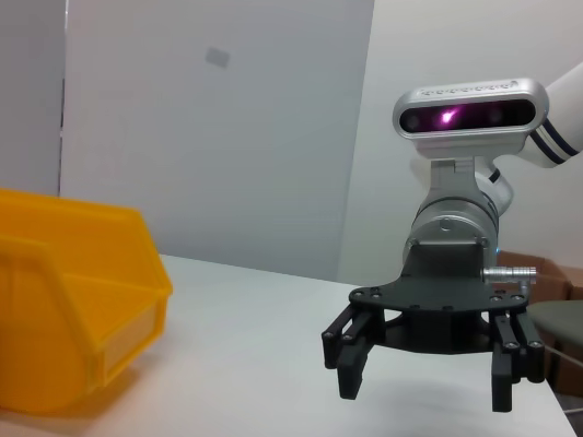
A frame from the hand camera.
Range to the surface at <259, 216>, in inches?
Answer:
around 37 in
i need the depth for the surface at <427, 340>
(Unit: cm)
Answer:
around 37 cm
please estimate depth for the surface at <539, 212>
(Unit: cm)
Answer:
around 274 cm
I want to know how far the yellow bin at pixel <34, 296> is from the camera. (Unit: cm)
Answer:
around 40 cm
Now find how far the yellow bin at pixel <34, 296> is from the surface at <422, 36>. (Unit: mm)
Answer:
around 2302 mm
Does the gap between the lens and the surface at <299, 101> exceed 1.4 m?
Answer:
no
